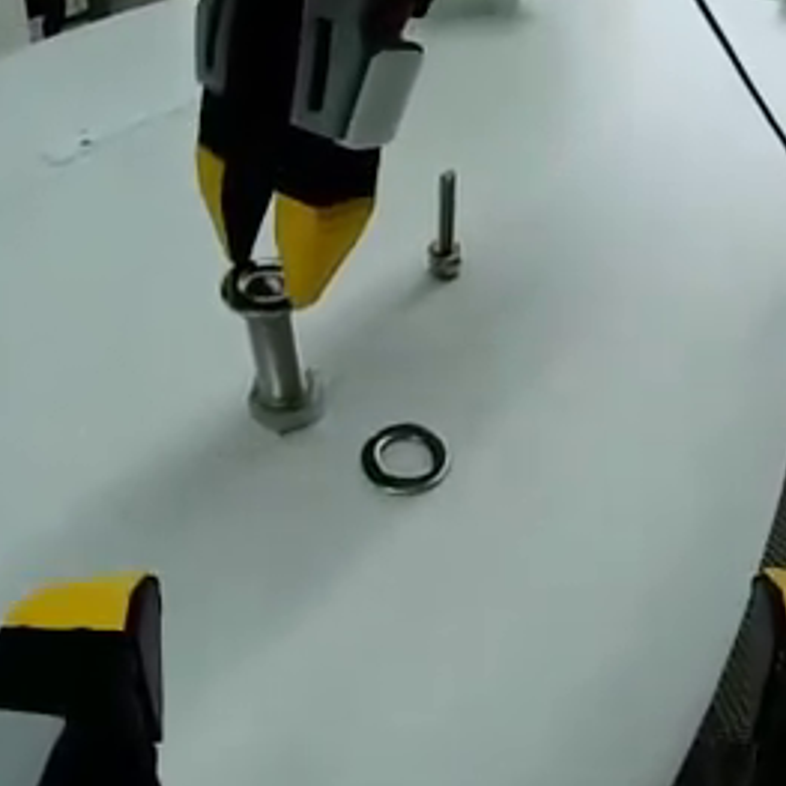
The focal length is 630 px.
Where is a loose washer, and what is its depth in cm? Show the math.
Pixel: (407, 461)
Opposite edges: (360, 458), (449, 458)
Apparent size = 449 − 360 = 89 px
Physical size ≈ 3.7 cm
Depth = focal length × physical size ÷ apparent size = 630 × 3.7 ÷ 89 = 26.2 cm
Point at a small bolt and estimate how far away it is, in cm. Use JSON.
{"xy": [446, 243], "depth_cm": 35.0}
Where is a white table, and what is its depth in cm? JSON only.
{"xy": [46, 264], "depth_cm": 35.6}
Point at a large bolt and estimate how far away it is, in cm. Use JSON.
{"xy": [279, 381], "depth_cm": 25.0}
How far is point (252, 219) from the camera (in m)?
0.234
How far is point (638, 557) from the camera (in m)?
0.221
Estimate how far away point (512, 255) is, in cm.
37.9
